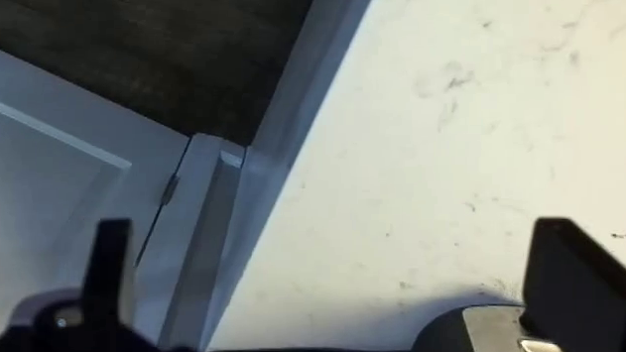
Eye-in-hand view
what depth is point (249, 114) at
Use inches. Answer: 59.8 inches
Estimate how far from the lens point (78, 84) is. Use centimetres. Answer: 149.0 centimetres
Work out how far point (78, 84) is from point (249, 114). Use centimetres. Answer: 36.8 centimetres
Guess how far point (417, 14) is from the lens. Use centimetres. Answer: 49.3 centimetres
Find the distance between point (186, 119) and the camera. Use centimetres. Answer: 152.2 centimetres
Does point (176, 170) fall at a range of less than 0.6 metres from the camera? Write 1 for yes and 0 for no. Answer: 0
